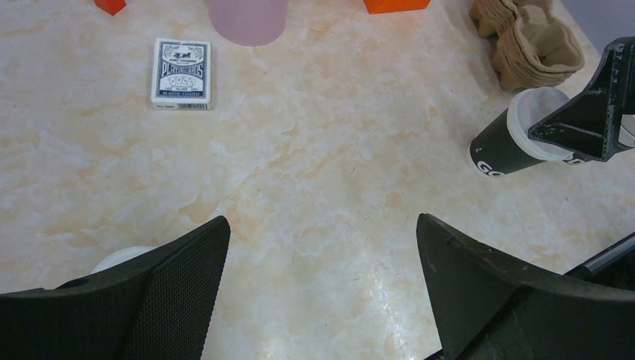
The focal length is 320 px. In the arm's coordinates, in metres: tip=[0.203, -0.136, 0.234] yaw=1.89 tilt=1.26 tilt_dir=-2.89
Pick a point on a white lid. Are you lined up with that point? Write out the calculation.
White lid: pixel (538, 101)
Where the gripper would land if it went straight down: (277, 273)
Error right in the picture ≈ 0.275 m
Error up in the picture ≈ 0.182 m
Picture right, in the arm's axes = (cos(yaw), sin(yaw)) = (cos(1.89), sin(1.89)) = (-0.314, 0.949)
Picture up, in the arm's axes = (-sin(yaw), cos(yaw)) = (-0.949, -0.314)
Move = error right * picture right + error up * picture up = 0.275 * (-0.314, 0.949) + 0.182 * (-0.949, -0.314) = (-0.259, 0.204) m
Target = tip + move = (0.203, -0.136) + (-0.259, 0.204) = (-0.056, 0.068) m
Distance to move = sqrt((-0.259)^2 + 0.204^2) = 0.330 m
Lined up (within 0.02 m)? 0.330 >= 0.02, so no
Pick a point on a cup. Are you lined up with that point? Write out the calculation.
Cup: pixel (503, 151)
Where the gripper would land if it went straight down: (277, 273)
Error right in the picture ≈ 0.266 m
Error up in the picture ≈ 0.145 m
Picture right, in the arm's axes = (cos(yaw), sin(yaw)) = (cos(1.89), sin(1.89)) = (-0.314, 0.949)
Picture up, in the arm's axes = (-sin(yaw), cos(yaw)) = (-0.949, -0.314)
Move = error right * picture right + error up * picture up = 0.266 * (-0.314, 0.949) + 0.145 * (-0.949, -0.314) = (-0.221, 0.207) m
Target = tip + move = (0.203, -0.136) + (-0.221, 0.207) = (-0.018, 0.071) m
Distance to move = sqrt((-0.221)^2 + 0.207^2) = 0.303 m
Lined up (within 0.02 m)? 0.303 >= 0.02, so no
